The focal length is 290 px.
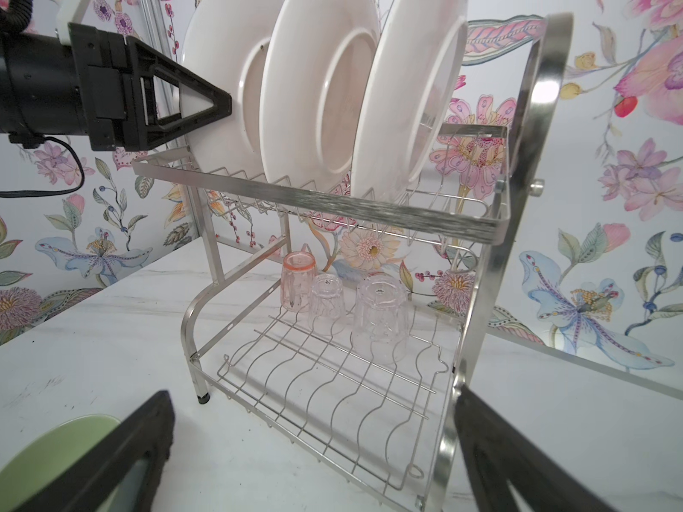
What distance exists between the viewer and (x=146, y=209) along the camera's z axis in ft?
2.334

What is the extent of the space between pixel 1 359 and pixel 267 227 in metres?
0.556

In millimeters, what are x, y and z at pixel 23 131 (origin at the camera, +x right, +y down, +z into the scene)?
(-207, -75, 160)

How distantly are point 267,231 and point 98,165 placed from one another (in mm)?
412

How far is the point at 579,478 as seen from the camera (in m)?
0.368

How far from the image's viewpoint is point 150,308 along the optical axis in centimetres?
56.6

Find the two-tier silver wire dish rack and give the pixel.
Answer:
(355, 208)

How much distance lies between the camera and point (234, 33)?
23.4 cm

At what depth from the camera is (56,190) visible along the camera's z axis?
1.730 ft

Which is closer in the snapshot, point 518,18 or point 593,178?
point 518,18

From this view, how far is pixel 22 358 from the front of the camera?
0.450m

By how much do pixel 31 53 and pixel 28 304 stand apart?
25.47 inches

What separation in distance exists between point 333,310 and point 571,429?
0.334m

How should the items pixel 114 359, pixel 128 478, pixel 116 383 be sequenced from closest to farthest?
1. pixel 128 478
2. pixel 116 383
3. pixel 114 359

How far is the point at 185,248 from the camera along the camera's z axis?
76.5 cm

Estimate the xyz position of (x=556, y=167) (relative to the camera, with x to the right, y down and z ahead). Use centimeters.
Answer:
(30.8, -12.2, 44.8)

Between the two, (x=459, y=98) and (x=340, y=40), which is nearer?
(x=340, y=40)

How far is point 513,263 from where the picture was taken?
21.11 inches
